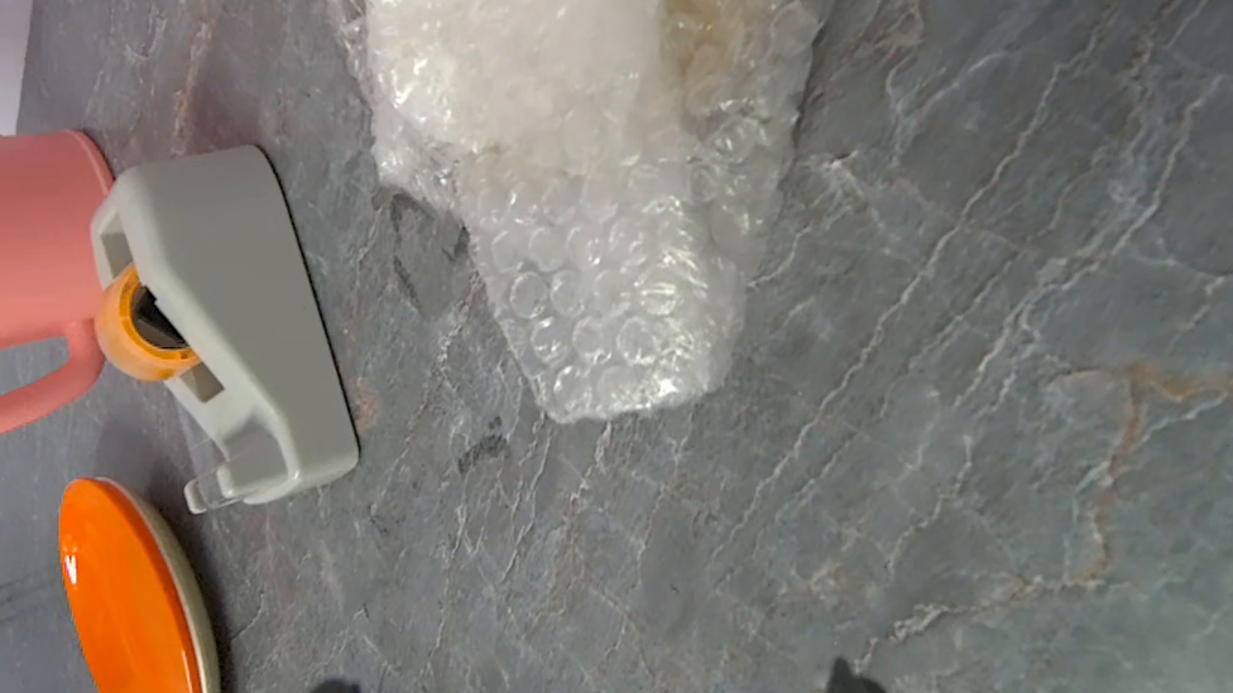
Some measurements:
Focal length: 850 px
depth reading for the orange dinner plate near [140, 645] (centimeters) = 44
the grey tape dispenser near [235, 311] max extent (centimeters) = 11
